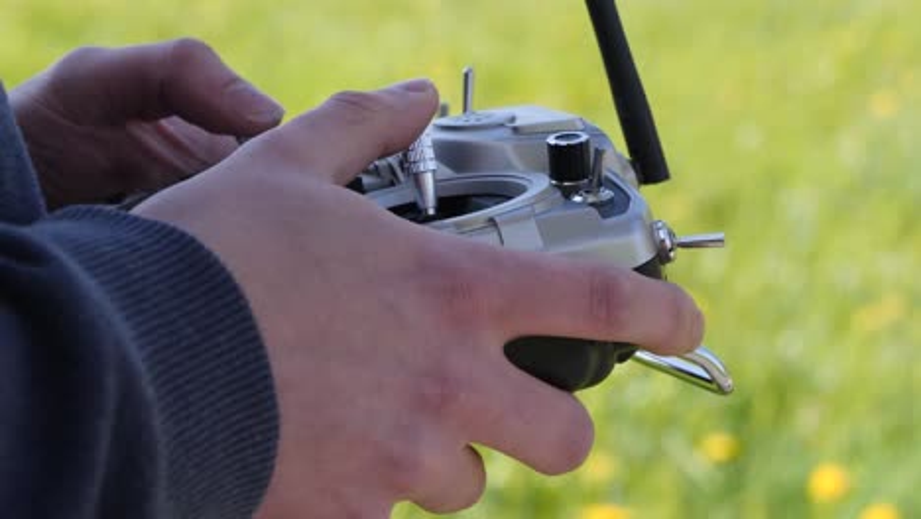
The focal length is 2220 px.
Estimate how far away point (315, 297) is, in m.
0.636
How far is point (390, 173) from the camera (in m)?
0.721
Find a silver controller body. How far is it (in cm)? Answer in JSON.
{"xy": [540, 209], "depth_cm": 68.5}
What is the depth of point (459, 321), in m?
0.652
